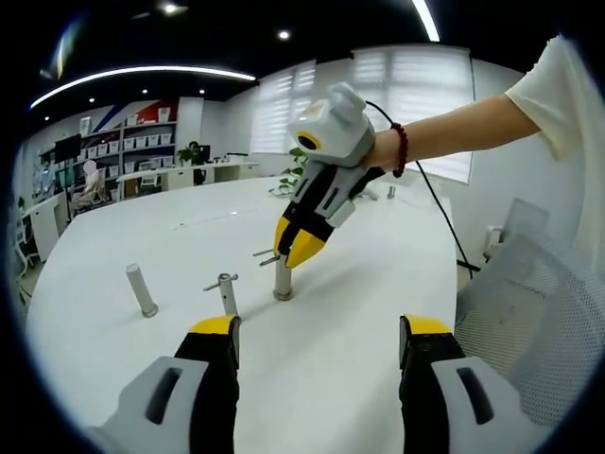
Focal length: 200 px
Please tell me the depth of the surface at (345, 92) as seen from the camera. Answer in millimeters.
148 mm
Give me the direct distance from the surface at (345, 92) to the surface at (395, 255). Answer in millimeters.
325 mm
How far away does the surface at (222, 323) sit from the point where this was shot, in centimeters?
9.0 cm
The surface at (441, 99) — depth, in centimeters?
162.7 cm
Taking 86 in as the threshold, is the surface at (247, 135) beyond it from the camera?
Yes
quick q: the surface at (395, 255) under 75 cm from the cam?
Yes
